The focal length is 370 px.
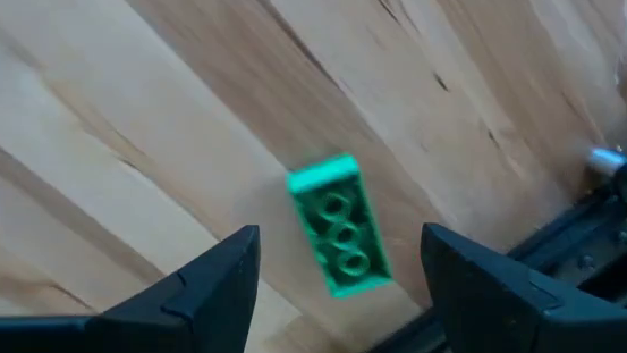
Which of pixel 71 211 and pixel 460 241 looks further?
pixel 71 211

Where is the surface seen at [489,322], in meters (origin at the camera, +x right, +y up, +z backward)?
(0.035, -0.029, -0.073)

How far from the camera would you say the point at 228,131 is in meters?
0.168

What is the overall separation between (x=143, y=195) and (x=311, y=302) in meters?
0.109

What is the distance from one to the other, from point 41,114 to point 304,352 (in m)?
0.190

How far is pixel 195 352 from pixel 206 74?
0.406ft

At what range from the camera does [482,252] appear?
0.084 metres

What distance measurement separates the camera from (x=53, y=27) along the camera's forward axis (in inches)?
5.68

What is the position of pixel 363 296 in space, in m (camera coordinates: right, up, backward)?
(0.029, -0.070, -0.214)

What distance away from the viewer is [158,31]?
0.489 feet

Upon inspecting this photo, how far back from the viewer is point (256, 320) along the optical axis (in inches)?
8.39

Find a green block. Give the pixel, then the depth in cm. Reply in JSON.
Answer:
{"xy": [339, 237], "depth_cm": 17.7}

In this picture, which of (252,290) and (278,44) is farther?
(278,44)

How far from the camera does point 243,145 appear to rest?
0.171 metres

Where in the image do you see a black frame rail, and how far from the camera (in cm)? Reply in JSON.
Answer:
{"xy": [609, 209], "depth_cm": 19.4}

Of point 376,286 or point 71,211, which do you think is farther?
point 376,286

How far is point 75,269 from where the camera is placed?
18.7 centimetres

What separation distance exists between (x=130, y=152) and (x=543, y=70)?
7.73 inches

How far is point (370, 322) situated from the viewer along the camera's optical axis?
0.731ft
